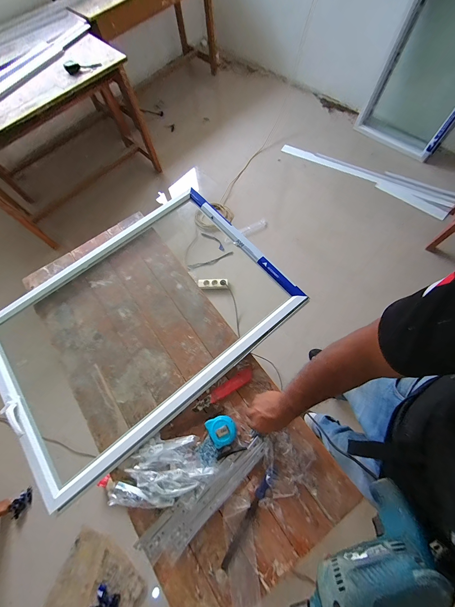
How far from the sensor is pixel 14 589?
1.066m

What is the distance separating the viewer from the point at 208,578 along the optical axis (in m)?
0.529

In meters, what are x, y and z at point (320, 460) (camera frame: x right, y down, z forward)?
(0.227, 0.383, 0.595)

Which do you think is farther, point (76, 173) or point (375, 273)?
point (76, 173)

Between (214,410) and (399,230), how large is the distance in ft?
5.443

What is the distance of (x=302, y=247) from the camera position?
180.5 centimetres

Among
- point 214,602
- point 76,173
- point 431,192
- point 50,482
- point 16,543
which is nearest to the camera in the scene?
point 214,602

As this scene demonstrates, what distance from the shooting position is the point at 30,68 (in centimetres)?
126.5

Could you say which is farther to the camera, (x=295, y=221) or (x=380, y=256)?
(x=295, y=221)

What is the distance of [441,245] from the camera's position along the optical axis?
143.6 centimetres

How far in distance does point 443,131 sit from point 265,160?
116.0cm

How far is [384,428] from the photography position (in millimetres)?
573

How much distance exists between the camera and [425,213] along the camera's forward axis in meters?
1.530

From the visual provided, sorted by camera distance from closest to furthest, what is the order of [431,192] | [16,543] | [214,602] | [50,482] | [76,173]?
[214,602] → [50,482] → [16,543] → [431,192] → [76,173]

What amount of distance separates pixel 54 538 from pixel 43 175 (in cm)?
223.0

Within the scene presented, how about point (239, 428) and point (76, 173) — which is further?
point (76, 173)

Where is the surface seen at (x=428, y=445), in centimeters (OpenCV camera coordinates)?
(30.6, 21.7, 37.1)

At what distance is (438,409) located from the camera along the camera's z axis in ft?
1.222

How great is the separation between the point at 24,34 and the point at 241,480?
2.400 metres

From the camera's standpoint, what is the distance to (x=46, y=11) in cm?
146.5

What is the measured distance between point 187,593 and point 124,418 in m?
0.385

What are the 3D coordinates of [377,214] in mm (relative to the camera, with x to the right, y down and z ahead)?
(1011, -599, 1640)

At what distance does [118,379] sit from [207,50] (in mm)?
2713
